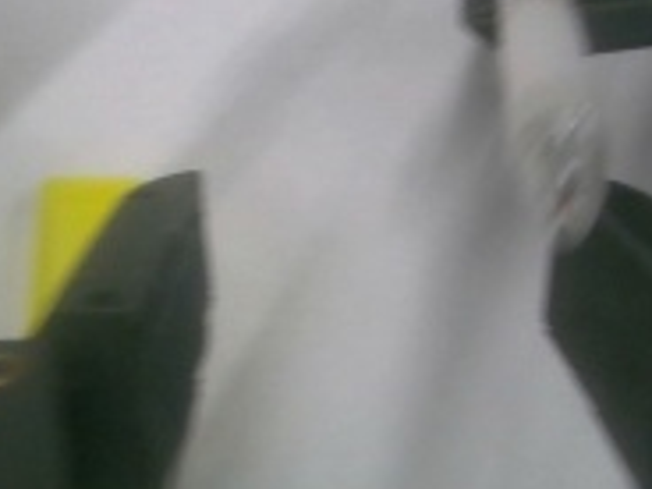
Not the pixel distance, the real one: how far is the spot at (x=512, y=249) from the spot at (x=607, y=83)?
0.071 meters.
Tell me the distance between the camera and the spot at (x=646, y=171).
0.212 meters.
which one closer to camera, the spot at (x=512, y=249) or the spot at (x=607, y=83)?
The spot at (x=512, y=249).
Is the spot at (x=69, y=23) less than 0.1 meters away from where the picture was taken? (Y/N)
N.
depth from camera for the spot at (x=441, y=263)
0.181 meters.
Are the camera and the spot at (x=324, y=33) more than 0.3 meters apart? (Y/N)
N.
